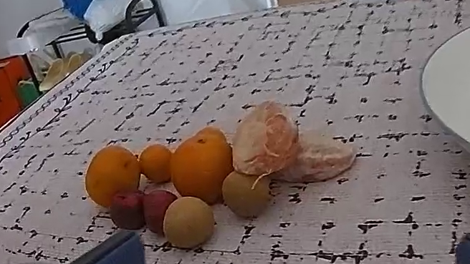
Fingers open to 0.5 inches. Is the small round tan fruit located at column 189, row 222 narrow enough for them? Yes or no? no
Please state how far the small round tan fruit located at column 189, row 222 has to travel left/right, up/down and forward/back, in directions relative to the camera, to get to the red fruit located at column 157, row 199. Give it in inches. left 0.9 inches, up 0.3 inches and forward 0.7 inches
